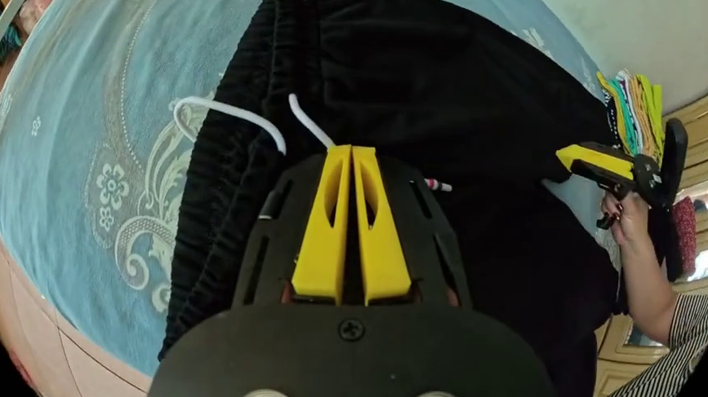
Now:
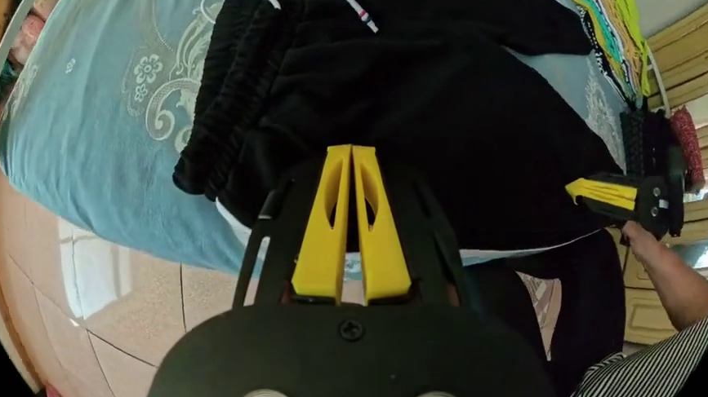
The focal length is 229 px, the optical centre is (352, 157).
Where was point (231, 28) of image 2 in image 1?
[216, 161]
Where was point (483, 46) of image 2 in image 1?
[524, 190]
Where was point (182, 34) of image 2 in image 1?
[153, 145]
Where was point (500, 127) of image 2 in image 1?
[517, 289]
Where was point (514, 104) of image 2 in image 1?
[537, 258]
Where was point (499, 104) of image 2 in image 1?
[523, 263]
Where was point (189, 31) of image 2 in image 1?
[161, 142]
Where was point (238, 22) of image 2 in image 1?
[226, 156]
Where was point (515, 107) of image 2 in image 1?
[537, 260]
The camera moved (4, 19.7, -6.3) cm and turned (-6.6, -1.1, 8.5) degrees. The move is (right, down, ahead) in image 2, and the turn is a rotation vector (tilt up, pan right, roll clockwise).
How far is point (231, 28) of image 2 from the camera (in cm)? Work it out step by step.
In image 1: (216, 161)
Lens distortion: too large to triangulate
Depth by eye ≈ 28.1 cm
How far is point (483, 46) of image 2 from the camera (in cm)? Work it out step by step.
In image 1: (524, 190)
Lens distortion: too large to triangulate
Depth by eye ≈ 38.3 cm
